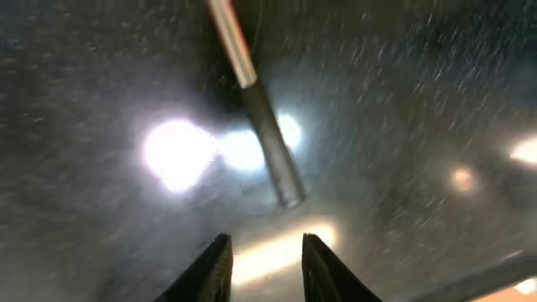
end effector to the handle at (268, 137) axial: 3.1 in
